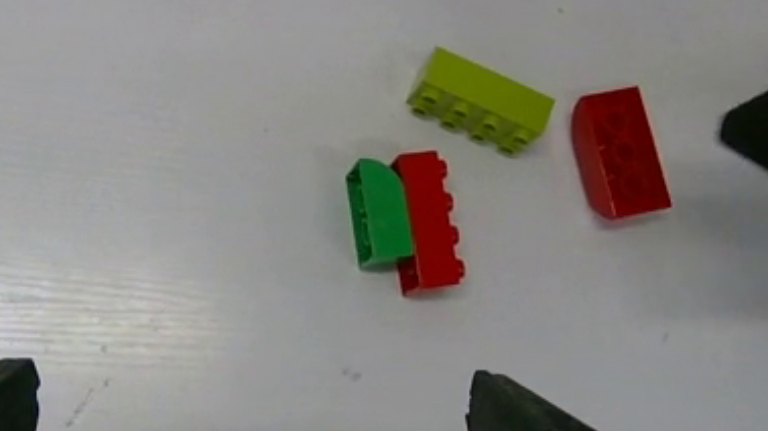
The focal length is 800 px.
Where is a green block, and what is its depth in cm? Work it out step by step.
Position in the image: (376, 202)
Opposite edges: (371, 159), (387, 264)
Apparent size = sqrt((387 - 371)^2 + (264 - 159)^2) = 106 px
Real size ≈ 4.8 cm
Distance = focal length * real size / apparent size = 800 * 4.8 / 106 = 36.2 cm
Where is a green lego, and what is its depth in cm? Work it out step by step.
Position in the image: (504, 114)
Opposite edges: (420, 77), (543, 131)
Apparent size = sqrt((543 - 420)^2 + (131 - 77)^2) = 134 px
Real size ≈ 6.4 cm
Distance = focal length * real size / apparent size = 800 * 6.4 / 134 = 38.2 cm
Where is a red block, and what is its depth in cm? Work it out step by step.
Position in the image: (616, 151)
Opposite edges: (600, 94), (633, 215)
Apparent size = sqrt((633 - 600)^2 + (215 - 94)^2) = 125 px
Real size ≈ 6.2 cm
Distance = focal length * real size / apparent size = 800 * 6.2 / 125 = 39.7 cm
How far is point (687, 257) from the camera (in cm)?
41.0
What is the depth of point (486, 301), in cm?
39.5
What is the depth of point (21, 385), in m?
0.144
